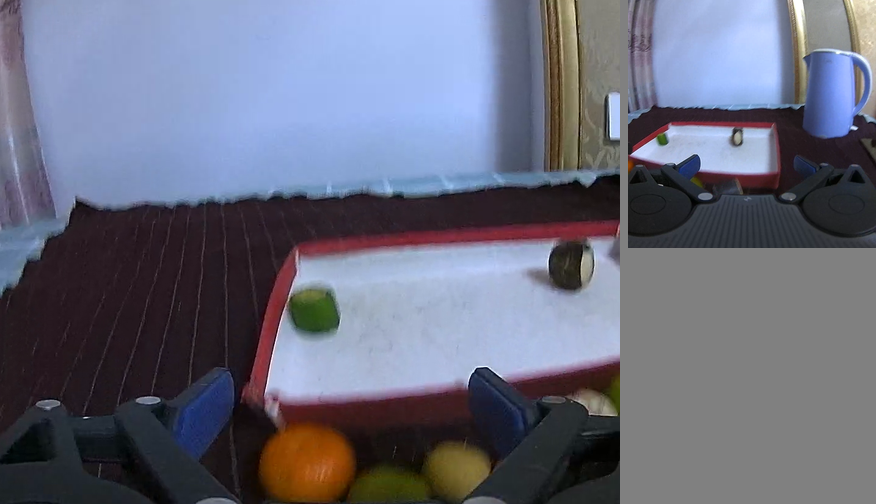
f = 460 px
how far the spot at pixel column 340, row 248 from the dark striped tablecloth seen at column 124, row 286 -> A string stretched from the spot at pixel column 340, row 248 to the dark striped tablecloth seen at column 124, row 286 would measure 22.1cm.
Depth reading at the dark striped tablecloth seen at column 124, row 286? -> The dark striped tablecloth seen at column 124, row 286 has a depth from the camera of 43.3cm.
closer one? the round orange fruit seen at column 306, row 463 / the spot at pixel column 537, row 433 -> Comparing how far the round orange fruit seen at column 306, row 463 and the spot at pixel column 537, row 433 are from the camera, the nearer is the spot at pixel column 537, row 433.
